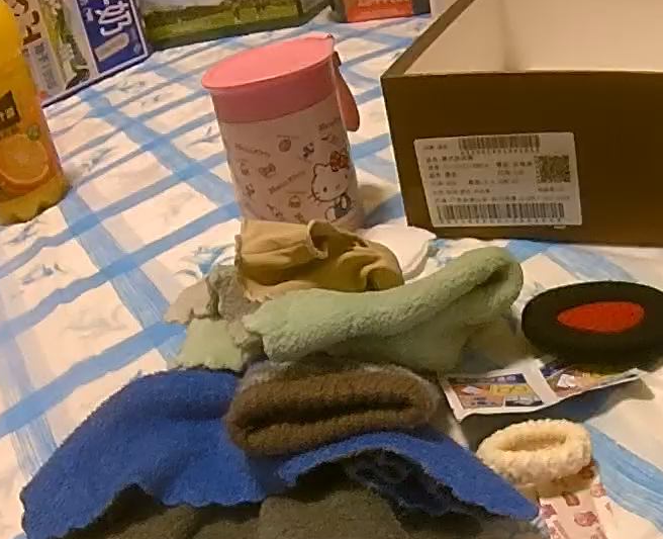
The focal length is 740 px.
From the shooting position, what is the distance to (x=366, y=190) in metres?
0.60

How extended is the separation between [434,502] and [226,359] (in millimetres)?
137

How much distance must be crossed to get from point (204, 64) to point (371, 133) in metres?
0.47

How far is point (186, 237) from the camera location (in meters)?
0.61

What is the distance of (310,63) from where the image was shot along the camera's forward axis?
475mm

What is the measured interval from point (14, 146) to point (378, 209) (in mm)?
395

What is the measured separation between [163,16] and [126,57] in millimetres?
88

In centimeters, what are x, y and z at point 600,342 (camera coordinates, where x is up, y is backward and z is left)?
(-3.5, -36.8, -13.7)

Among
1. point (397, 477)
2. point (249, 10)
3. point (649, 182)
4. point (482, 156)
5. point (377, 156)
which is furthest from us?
point (249, 10)

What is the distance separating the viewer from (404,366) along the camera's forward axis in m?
0.34

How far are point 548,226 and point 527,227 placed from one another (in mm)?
14

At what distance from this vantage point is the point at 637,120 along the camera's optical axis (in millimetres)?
412

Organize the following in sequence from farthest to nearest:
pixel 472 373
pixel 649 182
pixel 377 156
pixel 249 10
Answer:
1. pixel 249 10
2. pixel 377 156
3. pixel 649 182
4. pixel 472 373

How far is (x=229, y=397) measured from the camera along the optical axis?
0.38m

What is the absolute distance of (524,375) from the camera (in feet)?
1.25

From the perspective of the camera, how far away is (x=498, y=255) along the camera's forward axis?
376 millimetres

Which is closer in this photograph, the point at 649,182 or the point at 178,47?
the point at 649,182

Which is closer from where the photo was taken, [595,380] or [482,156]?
[595,380]

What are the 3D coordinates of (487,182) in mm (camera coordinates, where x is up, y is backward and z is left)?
(57, -473, -97)

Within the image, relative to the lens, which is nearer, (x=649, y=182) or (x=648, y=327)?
(x=648, y=327)

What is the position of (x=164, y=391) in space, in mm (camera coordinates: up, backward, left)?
(-59, -376, 86)

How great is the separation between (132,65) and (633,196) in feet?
3.10

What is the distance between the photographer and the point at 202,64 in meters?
1.07
